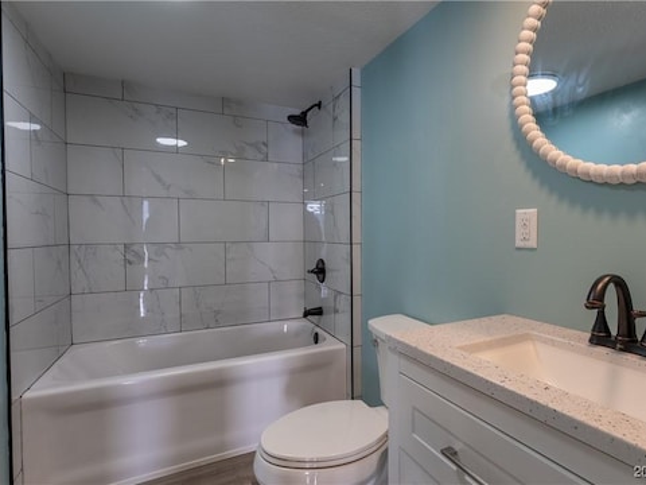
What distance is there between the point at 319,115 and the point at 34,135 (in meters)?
1.58

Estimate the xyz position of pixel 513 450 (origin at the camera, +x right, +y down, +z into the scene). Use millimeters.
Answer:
(342, 372, 628)

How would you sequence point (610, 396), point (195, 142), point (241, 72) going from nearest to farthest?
point (610, 396) < point (241, 72) < point (195, 142)

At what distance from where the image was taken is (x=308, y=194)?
9.48 ft

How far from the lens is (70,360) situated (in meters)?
2.27

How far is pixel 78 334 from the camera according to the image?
2.51 m

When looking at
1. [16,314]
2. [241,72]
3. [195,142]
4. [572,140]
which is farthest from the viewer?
[195,142]

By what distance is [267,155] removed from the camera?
2.90 metres

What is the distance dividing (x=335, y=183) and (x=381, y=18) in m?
1.01

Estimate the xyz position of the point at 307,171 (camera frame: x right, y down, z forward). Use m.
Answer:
(-0.11, -0.55, 2.92)

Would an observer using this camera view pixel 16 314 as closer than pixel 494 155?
No

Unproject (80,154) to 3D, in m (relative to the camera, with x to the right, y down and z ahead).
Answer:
(-1.49, -0.55, 2.50)

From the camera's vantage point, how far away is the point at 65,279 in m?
2.39

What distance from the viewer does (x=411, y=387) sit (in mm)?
922

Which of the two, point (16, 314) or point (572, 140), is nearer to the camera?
point (572, 140)

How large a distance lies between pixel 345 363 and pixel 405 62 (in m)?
1.69

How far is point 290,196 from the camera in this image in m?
2.97

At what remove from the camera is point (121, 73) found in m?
2.42

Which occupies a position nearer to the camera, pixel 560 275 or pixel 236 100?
pixel 560 275

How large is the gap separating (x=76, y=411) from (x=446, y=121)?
2.08 metres

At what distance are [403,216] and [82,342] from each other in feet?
7.07

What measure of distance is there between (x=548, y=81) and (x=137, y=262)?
255cm

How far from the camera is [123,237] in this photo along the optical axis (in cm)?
260
